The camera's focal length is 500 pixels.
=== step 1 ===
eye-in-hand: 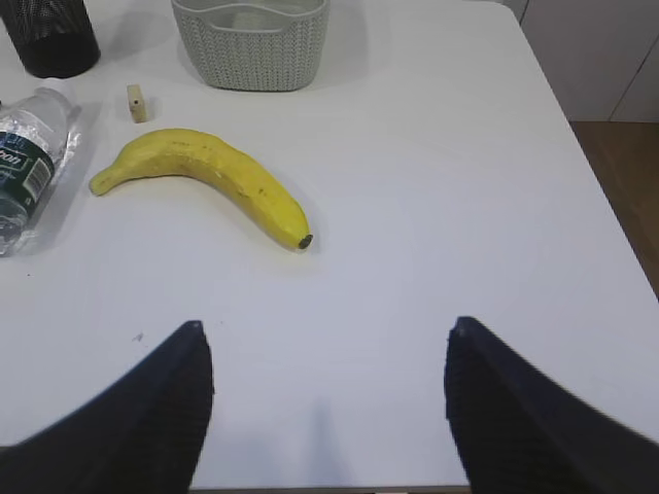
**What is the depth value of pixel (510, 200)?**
About 44.9 centimeters

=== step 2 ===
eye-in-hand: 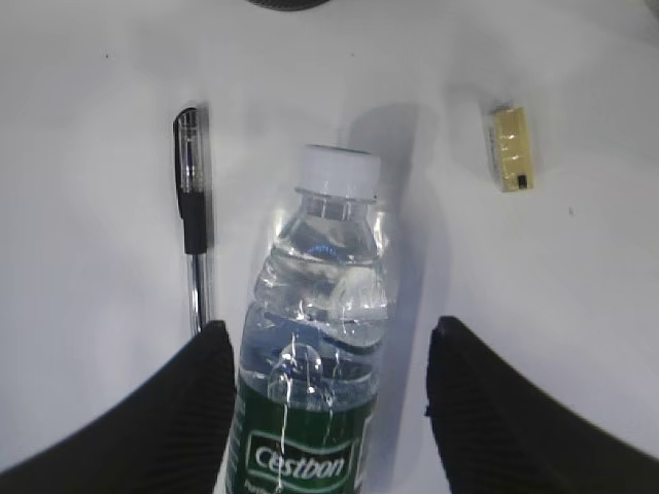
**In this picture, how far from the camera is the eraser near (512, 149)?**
About 19.6 centimeters

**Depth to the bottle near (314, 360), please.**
About 19.3 centimeters

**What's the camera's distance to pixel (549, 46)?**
About 20.8 centimeters

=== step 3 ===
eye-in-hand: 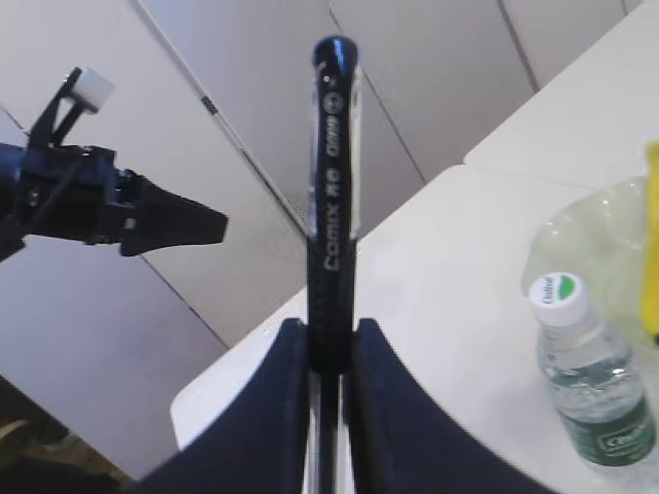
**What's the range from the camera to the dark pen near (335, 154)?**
About 8.8 centimeters

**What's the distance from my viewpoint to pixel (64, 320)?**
About 124.2 centimeters

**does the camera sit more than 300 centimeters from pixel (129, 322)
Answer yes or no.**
No

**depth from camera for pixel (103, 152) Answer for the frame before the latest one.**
About 25.5 centimeters

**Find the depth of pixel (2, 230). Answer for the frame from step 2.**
About 27.5 centimeters

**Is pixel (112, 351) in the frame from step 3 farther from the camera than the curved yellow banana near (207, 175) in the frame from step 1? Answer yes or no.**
Yes

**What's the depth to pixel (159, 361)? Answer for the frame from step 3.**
About 139.4 centimeters

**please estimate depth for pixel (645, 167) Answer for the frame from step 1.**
About 151.9 centimeters

